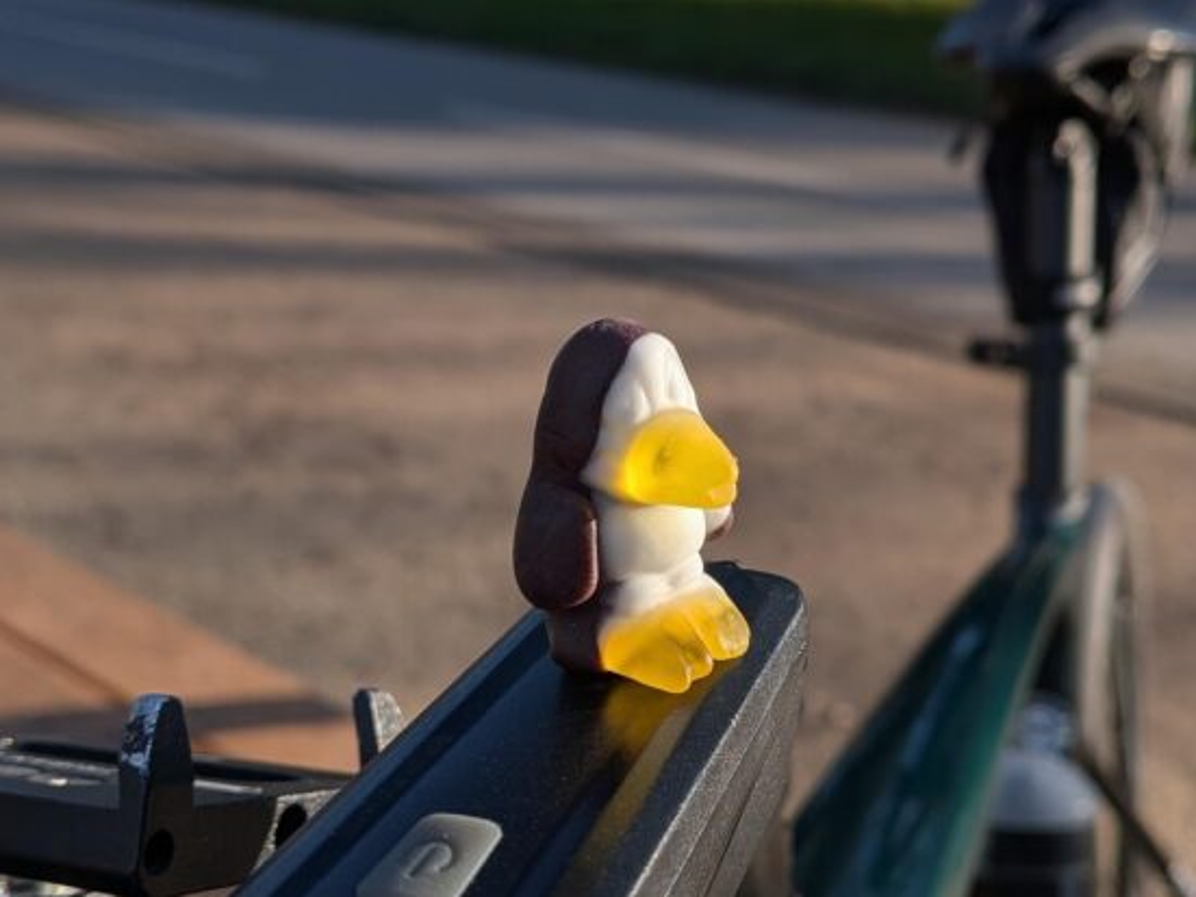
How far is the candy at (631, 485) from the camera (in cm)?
18.4
